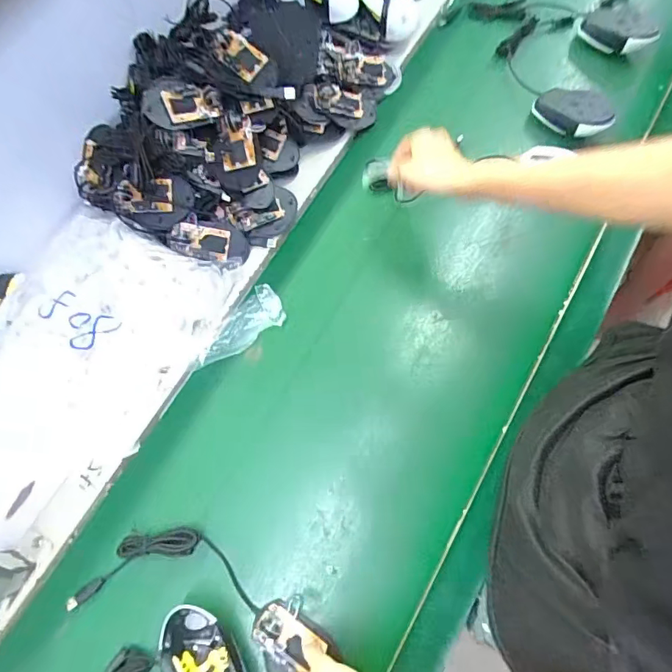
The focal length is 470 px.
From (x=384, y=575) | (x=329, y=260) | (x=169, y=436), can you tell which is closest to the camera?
(x=384, y=575)

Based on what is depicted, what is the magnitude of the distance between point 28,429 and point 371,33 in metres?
0.777

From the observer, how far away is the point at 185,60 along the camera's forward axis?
623 millimetres

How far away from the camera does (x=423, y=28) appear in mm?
820

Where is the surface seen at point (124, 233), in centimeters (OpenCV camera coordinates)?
(-27.8, -13.5, 61.7)

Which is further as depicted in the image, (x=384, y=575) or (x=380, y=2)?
(x=380, y=2)

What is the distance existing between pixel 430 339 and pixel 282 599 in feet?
1.234

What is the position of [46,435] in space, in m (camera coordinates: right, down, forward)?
(-0.374, 0.128, 0.607)

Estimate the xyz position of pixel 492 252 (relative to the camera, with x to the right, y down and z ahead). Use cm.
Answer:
(22.5, -12.0, 67.6)

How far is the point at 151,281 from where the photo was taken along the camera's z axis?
2.040 feet

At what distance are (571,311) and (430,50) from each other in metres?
0.496

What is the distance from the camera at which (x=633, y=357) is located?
16.96 inches

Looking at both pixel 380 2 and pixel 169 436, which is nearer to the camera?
pixel 169 436

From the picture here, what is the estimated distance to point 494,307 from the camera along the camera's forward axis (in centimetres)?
66.3

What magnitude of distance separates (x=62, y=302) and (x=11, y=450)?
0.663ft

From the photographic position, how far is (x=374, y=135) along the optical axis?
0.758 m

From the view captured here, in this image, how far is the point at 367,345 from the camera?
66.4cm

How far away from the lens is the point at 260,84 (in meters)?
0.661

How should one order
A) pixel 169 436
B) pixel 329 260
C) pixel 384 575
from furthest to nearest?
pixel 329 260, pixel 169 436, pixel 384 575

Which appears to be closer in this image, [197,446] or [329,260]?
[197,446]

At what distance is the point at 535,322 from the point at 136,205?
1.853ft

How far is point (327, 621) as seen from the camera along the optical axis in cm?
53.9

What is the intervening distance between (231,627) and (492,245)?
23.50 inches
